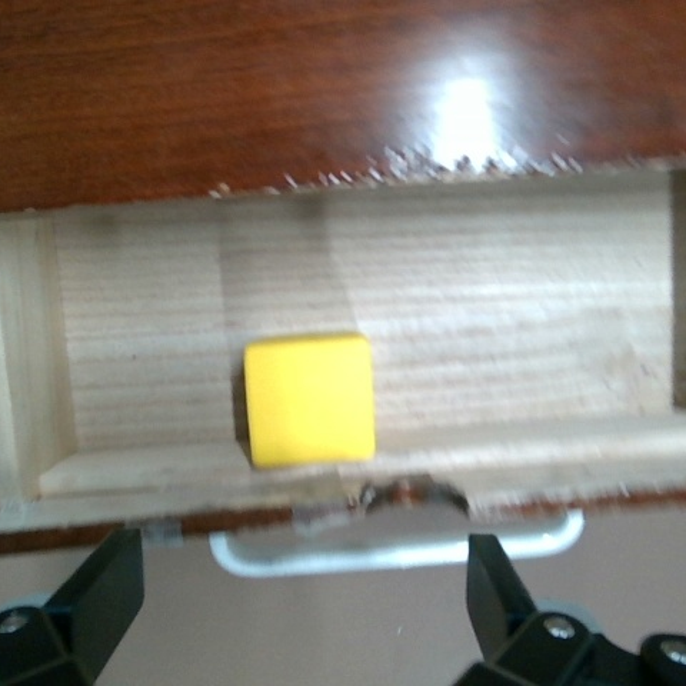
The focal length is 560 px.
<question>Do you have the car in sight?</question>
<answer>No.</answer>
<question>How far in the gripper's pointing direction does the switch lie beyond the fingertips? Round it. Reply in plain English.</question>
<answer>I can't answer that: there isn't a switch in the photo.</answer>
